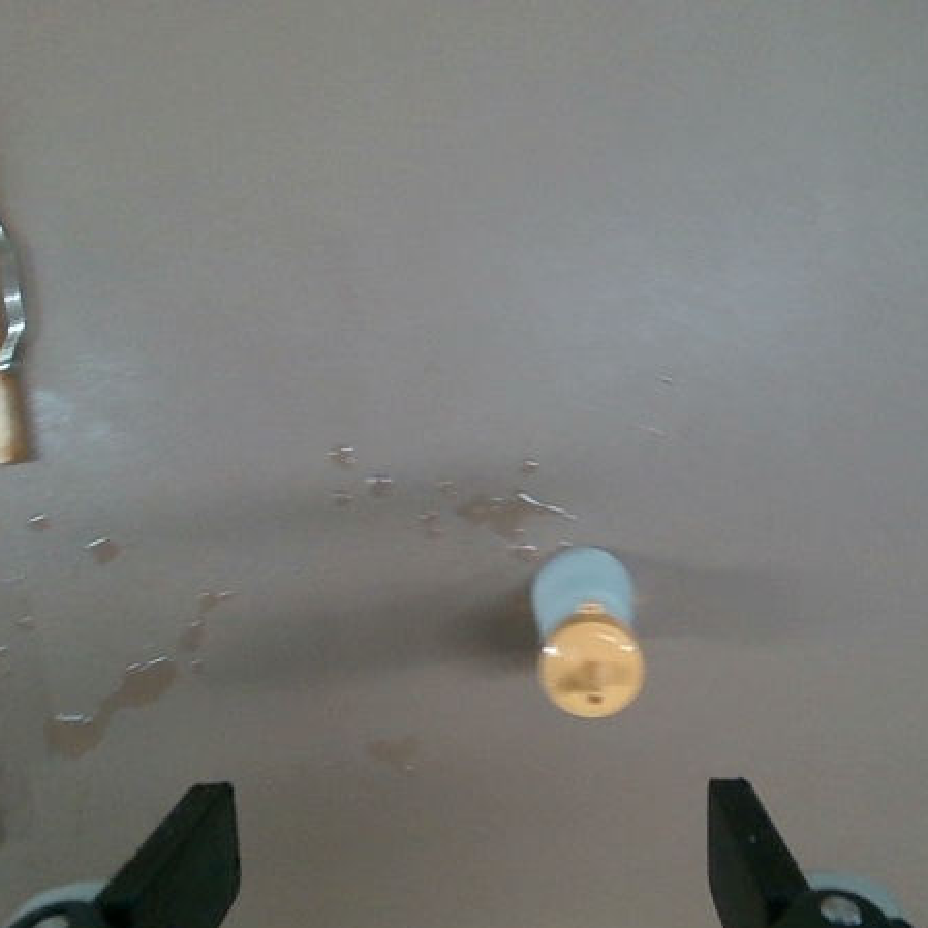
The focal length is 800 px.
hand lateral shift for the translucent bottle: 46mm to the right
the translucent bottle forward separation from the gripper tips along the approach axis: 249mm
